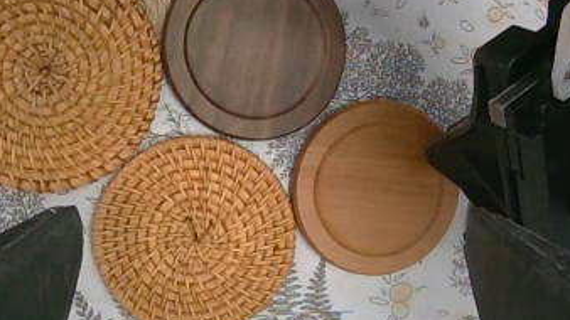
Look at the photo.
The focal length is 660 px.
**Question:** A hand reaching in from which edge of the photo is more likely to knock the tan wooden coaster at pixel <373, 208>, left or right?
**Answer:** Right

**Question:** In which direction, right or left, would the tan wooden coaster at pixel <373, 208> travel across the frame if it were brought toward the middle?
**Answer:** Left

